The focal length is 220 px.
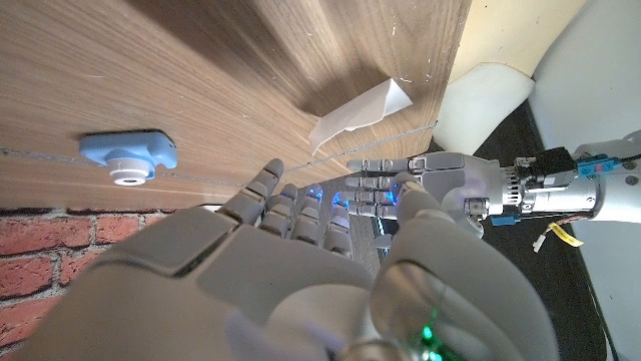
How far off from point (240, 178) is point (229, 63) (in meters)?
0.345

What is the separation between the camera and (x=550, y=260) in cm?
141.9

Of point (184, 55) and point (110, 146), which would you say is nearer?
point (184, 55)

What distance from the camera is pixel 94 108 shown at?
8.02 inches

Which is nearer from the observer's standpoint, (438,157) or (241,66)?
(241,66)

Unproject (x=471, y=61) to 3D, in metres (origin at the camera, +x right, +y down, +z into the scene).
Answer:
(0.843, -0.674, 1.281)

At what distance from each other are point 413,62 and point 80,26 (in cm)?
26.2

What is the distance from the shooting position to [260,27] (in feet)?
0.525

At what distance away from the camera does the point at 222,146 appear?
13.04 inches

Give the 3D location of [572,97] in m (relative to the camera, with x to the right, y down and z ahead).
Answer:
(1.409, -0.476, 1.267)

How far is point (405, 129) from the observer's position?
0.415 meters

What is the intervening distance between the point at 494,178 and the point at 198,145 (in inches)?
15.30

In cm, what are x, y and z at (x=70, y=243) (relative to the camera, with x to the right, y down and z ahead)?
(-51.9, 10.3, 45.4)

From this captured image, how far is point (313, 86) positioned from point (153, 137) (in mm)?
188

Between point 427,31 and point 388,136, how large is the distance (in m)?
0.242

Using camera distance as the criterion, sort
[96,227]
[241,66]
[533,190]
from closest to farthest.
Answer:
[241,66] → [533,190] → [96,227]

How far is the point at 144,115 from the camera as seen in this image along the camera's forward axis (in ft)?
0.747

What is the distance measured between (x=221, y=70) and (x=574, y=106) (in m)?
1.886

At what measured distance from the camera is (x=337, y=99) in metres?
0.270

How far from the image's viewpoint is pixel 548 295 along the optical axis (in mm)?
1421

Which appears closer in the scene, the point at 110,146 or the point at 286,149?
the point at 110,146

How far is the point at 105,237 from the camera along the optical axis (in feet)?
1.667

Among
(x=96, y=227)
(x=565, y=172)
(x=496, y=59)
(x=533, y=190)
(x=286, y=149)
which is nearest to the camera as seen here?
(x=565, y=172)
